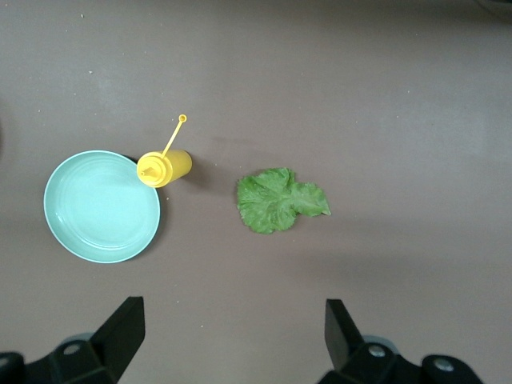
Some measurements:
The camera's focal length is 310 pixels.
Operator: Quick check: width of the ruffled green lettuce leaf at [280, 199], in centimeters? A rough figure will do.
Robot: 15 centimeters
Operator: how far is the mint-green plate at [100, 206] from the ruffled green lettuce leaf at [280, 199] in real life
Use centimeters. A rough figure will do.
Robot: 32 centimeters
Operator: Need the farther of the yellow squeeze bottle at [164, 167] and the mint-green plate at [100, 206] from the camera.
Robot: The mint-green plate
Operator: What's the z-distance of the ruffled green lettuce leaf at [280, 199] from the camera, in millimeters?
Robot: 549 millimeters
